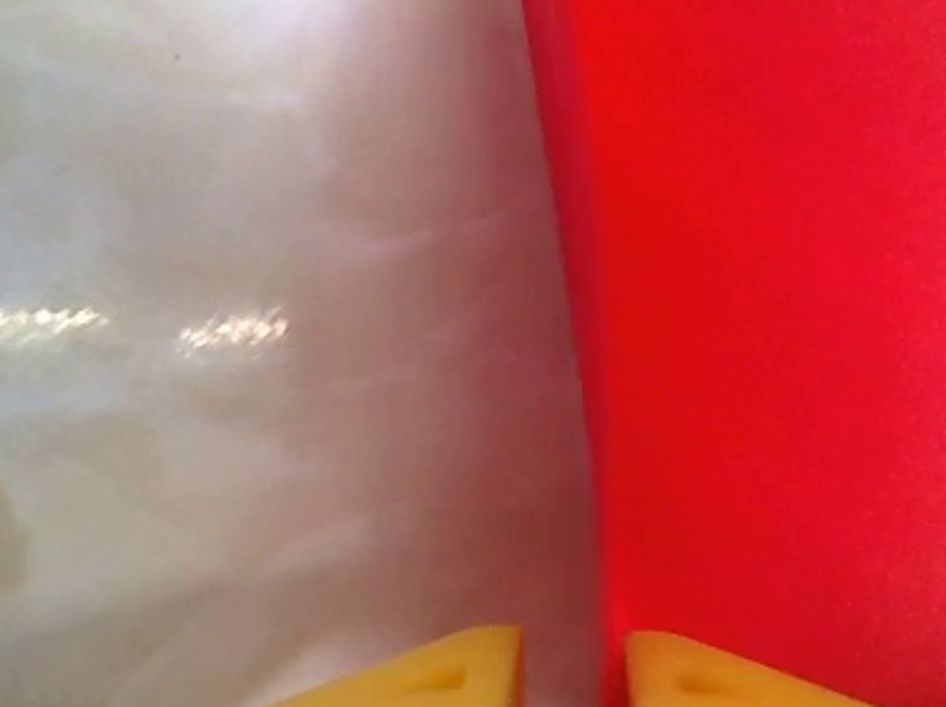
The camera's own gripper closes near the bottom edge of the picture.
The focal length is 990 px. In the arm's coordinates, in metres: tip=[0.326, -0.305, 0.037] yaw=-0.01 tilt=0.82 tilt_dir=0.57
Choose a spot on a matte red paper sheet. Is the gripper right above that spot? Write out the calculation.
Matte red paper sheet: at (874, 134)
Going straight down, the gripper lands at: (441, 616)
Offset right in the image ≈ 0.033 m
Offset up in the image ≈ 0.053 m
Image right, in the arm's axes = (cos(yaw), sin(yaw)) = (cos(-0.01), sin(-0.01)) = (1.000, -0.010)
Image up, in the arm's axes = (-sin(yaw), cos(yaw)) = (0.010, 1.000)
Move = offset right × image right + offset up × image up = 0.033 × (1.000, -0.010) + 0.053 × (0.010, 1.000) = (0.034, 0.053) m
New position = tip + move = (0.326, -0.305) + (0.034, 0.053) = (0.360, -0.252) m
Distance to move = √(0.034² + 0.053²) = 0.063 m
Lined up (within 0.02 m)? 0.063 ≥ 0.02, so no
